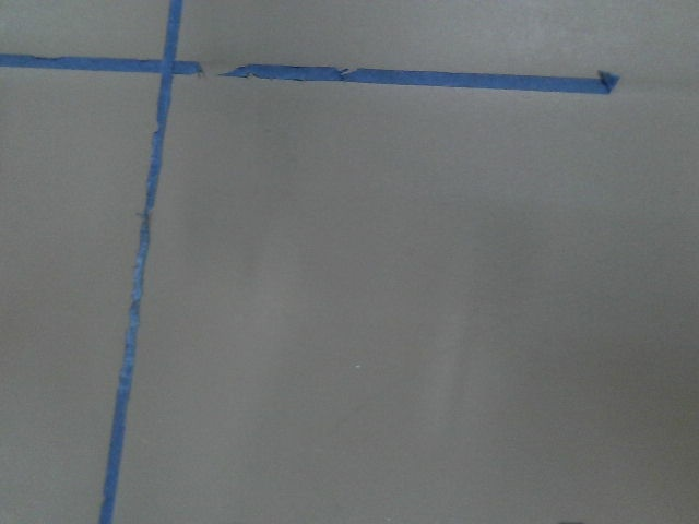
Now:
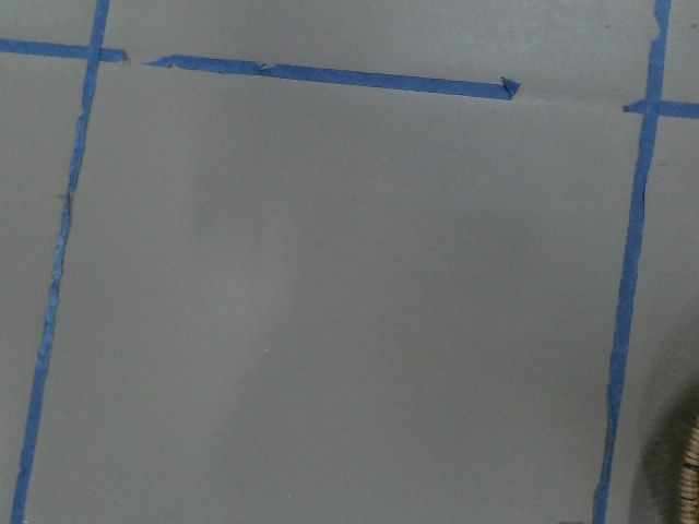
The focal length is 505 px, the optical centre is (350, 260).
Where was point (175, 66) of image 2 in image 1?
[252, 75]
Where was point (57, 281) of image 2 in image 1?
[137, 301]
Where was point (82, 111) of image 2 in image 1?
[158, 127]
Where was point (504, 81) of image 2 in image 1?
[601, 75]
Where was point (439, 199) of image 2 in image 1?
[537, 201]
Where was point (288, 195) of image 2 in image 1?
[375, 204]
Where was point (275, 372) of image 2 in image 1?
[369, 390]
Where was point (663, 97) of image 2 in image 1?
out of view
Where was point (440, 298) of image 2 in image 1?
[544, 306]
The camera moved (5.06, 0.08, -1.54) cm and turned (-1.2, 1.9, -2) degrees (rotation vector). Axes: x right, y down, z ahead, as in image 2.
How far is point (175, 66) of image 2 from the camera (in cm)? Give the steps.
Same point in image 1: (252, 75)
Lens distortion: small
With the camera's turn undone = (252, 75) rotated by (1.2, -1.9, 2) degrees = (240, 58)
Disparity in x = 240 - 175 = 65 px
Pixels from centre = 240 - 350 = -110 px
Depth = (focal length · move right - pixels from centre · move ahead) / disparity = (505 · 5.06 - (-110) · (-1.54)) / 65 = (2555.3 - 169.4) / 65 = 2385.9 / 65 = 36.7 cm
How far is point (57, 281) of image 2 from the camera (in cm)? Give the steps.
Same point in image 1: (137, 301)
Lens distortion: small
With the camera's turn undone = (137, 301) rotated by (1.2, -1.9, 2) degrees = (116, 283)
Disparity in x = 116 - 57 = 59 px
Pixels from centre = 116 - 350 = -234 px
Depth = (focal length · move right - pixels from centre · move ahead) / disparity = (505 · 5.06 - (-234) · (-1.54)) / 59 = (2555.3 - 360.36) / 59 = 2194.94 / 59 = 37.2 cm
